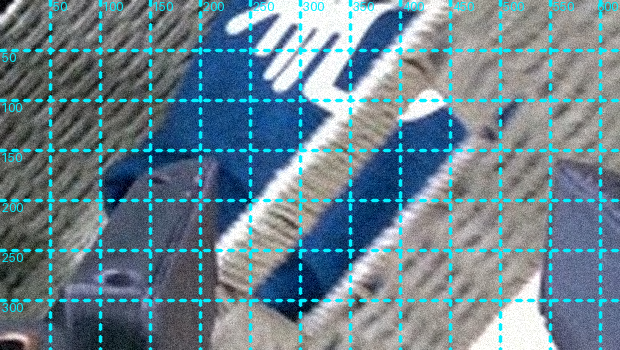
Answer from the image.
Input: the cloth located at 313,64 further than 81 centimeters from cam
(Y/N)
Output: N.
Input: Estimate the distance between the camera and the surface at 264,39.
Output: 36.7 centimeters.
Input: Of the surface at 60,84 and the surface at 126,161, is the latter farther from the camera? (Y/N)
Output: N.
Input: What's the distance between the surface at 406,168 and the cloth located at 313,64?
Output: 7.5 centimeters.
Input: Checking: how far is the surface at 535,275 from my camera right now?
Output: 28.4 centimeters.
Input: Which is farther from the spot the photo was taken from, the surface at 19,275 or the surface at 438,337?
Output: The surface at 19,275.
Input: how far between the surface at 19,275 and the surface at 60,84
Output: 12.6 centimeters.
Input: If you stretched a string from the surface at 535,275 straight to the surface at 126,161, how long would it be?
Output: 19.7 centimeters.
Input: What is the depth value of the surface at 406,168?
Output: 27.9 centimeters.
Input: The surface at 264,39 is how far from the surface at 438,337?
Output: 17.2 centimeters.
